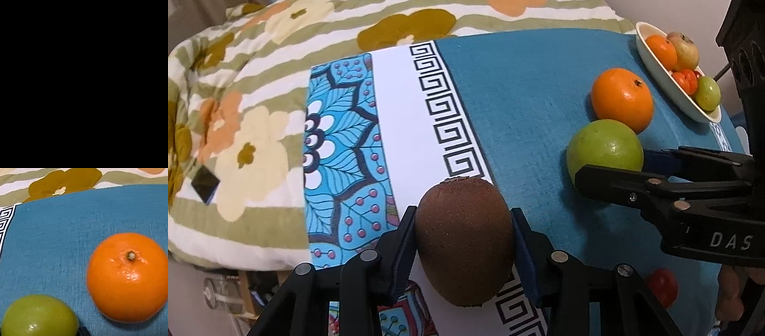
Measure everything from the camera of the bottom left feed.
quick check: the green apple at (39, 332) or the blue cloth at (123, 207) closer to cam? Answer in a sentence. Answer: For the green apple at (39, 332) versus the blue cloth at (123, 207), closer to the camera is the green apple.
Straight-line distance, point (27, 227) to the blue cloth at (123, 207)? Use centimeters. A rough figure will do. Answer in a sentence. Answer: The straight-line distance between point (27, 227) and the blue cloth at (123, 207) is 11 centimeters.
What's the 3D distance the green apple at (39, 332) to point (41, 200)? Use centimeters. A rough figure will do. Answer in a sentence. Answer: Between the green apple at (39, 332) and point (41, 200), the distance is 18 centimeters.
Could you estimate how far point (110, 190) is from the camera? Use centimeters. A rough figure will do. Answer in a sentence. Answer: The camera sees point (110, 190) at a depth of 21 centimeters.
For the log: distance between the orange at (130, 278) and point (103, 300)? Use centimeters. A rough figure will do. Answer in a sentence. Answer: As the crow flies, the orange at (130, 278) to point (103, 300) is 2 centimeters.
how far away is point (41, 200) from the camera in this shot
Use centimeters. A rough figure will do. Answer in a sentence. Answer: The z-distance from the camera to point (41, 200) is 22 centimeters.
